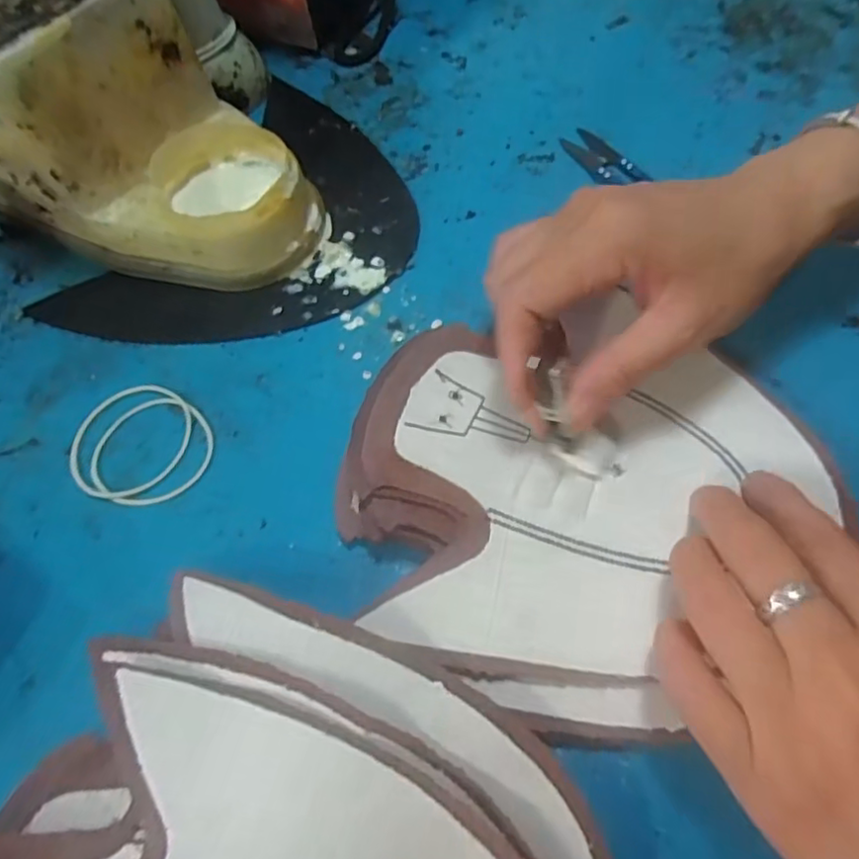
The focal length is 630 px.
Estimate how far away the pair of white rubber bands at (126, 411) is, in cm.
27.7
